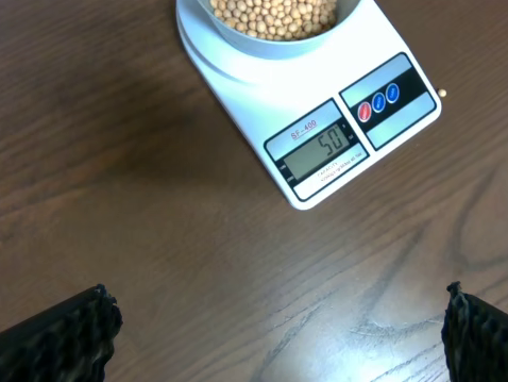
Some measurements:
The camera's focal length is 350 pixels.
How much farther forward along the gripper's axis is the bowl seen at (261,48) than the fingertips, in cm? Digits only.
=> 16.5
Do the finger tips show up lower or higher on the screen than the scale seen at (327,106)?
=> lower
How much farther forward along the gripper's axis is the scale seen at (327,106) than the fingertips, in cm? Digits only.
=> 20.1
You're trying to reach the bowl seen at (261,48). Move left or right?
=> left
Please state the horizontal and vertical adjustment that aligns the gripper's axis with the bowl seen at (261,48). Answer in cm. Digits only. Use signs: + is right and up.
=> [-1.4, 5.7]
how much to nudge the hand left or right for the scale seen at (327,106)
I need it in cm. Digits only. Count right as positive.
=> 3.4
